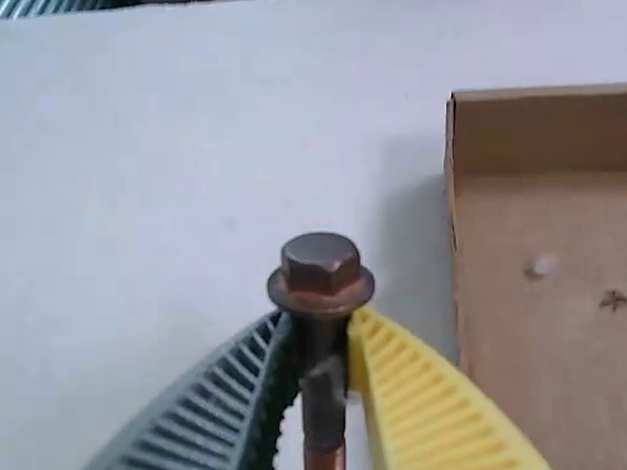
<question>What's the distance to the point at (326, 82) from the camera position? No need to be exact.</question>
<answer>12 in.</answer>
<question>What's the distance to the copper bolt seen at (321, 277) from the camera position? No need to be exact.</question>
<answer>4 in.</answer>
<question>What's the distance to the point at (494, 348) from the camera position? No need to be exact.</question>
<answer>8 in.</answer>
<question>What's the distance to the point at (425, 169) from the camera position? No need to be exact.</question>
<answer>10 in.</answer>
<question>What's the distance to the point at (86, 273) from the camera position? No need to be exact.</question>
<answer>9 in.</answer>
